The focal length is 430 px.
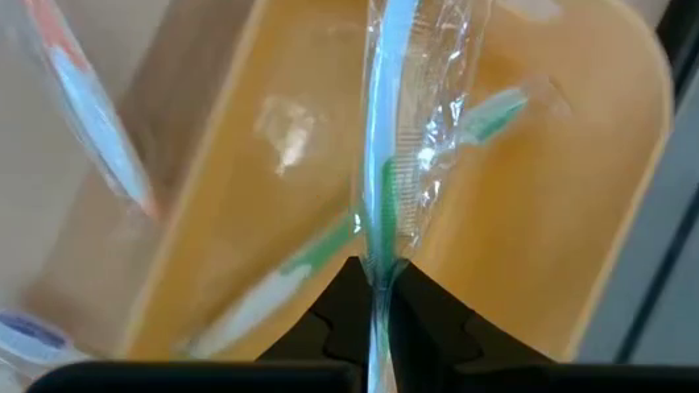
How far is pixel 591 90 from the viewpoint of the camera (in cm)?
16.9

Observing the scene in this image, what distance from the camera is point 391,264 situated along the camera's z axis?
0.10m

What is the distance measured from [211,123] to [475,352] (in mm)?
146

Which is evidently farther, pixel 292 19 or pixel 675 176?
pixel 675 176

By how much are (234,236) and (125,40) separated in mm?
88

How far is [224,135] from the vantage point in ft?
0.58

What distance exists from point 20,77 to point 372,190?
13.9 centimetres

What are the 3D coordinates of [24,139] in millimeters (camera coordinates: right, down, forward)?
(-121, -21, 155)

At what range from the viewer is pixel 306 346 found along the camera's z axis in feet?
0.20

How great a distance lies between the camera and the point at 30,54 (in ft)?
0.50

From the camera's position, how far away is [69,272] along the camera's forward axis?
0.542 ft

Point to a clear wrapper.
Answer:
(389,161)

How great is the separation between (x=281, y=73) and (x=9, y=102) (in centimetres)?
10.1

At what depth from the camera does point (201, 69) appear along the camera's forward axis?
0.17m

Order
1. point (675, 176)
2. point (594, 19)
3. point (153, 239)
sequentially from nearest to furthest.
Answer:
point (594, 19)
point (153, 239)
point (675, 176)

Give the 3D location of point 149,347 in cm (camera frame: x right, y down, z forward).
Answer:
(-8.5, 6.4, 17.7)

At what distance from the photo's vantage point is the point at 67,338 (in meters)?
0.17

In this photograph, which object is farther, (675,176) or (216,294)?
(675,176)
